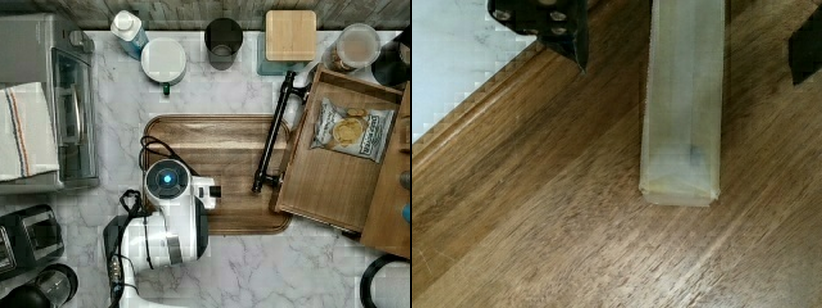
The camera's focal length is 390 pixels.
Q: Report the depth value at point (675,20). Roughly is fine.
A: 17cm
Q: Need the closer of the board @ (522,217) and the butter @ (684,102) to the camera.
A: the butter
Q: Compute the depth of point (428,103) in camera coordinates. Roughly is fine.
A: 24cm
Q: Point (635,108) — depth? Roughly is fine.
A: 20cm
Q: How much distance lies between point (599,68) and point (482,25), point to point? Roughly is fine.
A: 9cm
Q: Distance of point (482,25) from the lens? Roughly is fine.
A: 24cm
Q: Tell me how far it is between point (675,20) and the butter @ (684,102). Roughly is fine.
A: 4cm
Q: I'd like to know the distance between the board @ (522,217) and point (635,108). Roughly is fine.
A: 8cm
